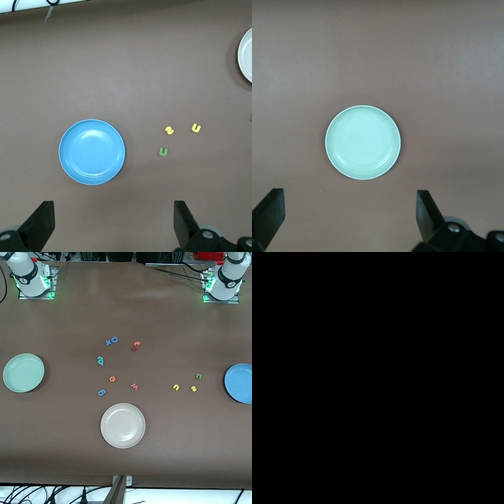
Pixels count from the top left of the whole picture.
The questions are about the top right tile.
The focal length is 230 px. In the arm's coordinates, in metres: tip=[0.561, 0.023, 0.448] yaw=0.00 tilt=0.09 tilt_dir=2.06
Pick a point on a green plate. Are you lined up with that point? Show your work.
Green plate: at (362, 142)
Where the gripper would land: (368, 128)
Gap right in the image ~ -0.018 m
Gap up in the image ~ -0.037 m
Image right, in the arm's axes = (cos(yaw), sin(yaw)) = (cos(0.00), sin(0.00)) = (1.000, 0.000)
Image up, in the arm's axes = (-sin(yaw), cos(yaw)) = (0.000, 1.000)
Move = gap right * image right + gap up * image up = -0.018 * (1.000, 0.000) + (-0.037) * (0.000, 1.000) = (-0.018, -0.037) m
Goal = tip + move = (0.561, 0.023) + (-0.018, -0.037) = (0.543, -0.014) m
Distance to move = sqrt((-0.018)**2 + (-0.037)**2) = 0.041 m
Lined up (within 0.02 m)? 0.041 >= 0.02, so no
